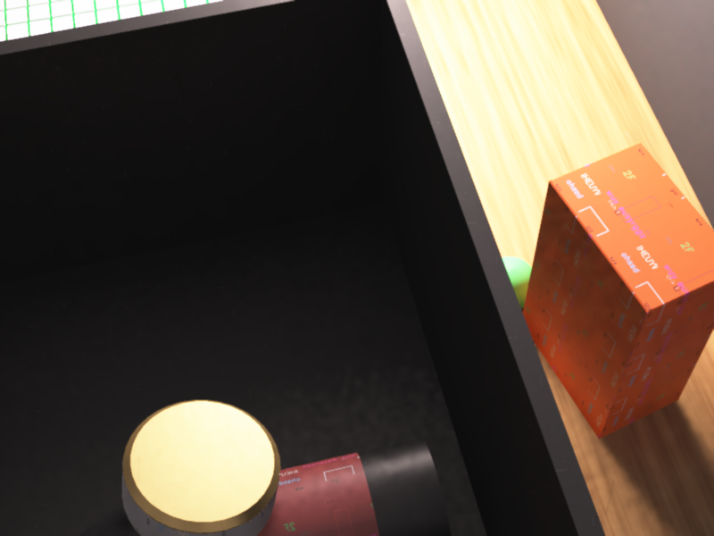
> Tell me how far into the scene the can at pixel (200, 472) sits, measured from the camera. Use millimetres.
approx. 574 mm
> What distance separates pixel (21, 165) from the camera? Use millimetres.
approx. 688 mm
> What is the true 3D distance from the box at pixel (620, 288) to the can at pixel (200, 472)? Use millimetres.
approx. 249 mm
> From the camera, how far is pixel (411, 499)? Use millimetres.
approx. 607 mm
> Estimate the true distance between pixel (188, 232) and pixel (378, 80). Use millimetres.
approx. 189 mm
> How far off is the box at pixel (620, 288) from whoever took this picture? Use millimetres.
approx. 589 mm
